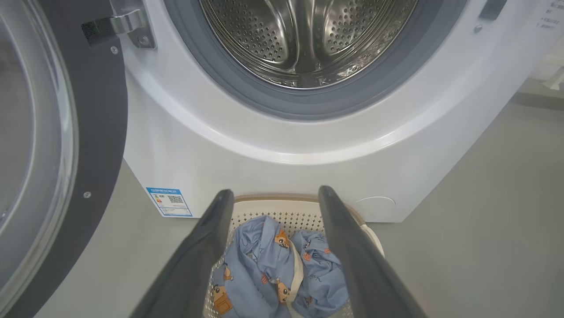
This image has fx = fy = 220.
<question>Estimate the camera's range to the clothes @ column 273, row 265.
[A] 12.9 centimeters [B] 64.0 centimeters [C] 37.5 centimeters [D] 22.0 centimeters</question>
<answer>C</answer>
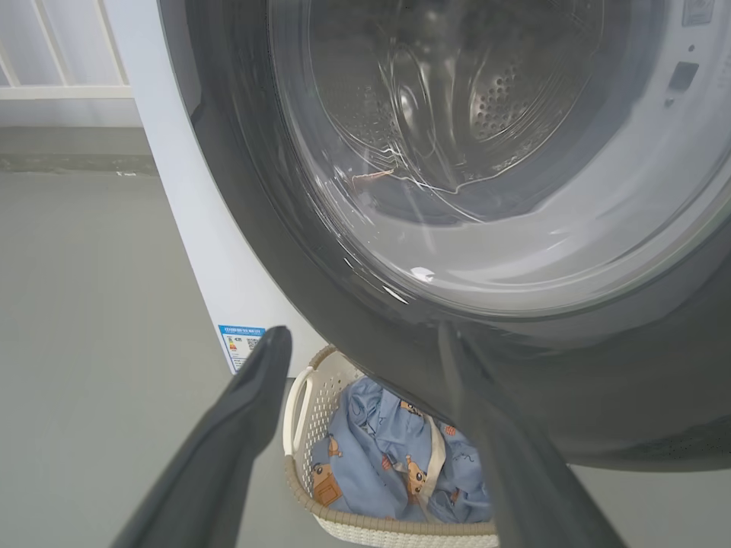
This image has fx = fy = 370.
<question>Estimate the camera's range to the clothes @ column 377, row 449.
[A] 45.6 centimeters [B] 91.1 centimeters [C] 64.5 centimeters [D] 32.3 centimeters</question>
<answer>A</answer>
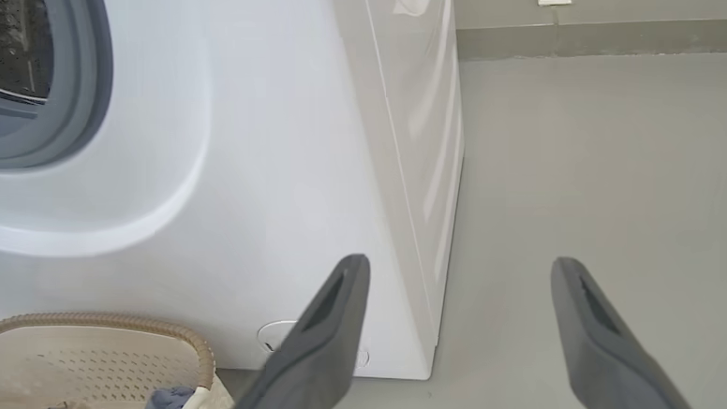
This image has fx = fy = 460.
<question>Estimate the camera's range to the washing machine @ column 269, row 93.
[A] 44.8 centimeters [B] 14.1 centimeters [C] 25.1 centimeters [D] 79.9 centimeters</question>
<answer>C</answer>
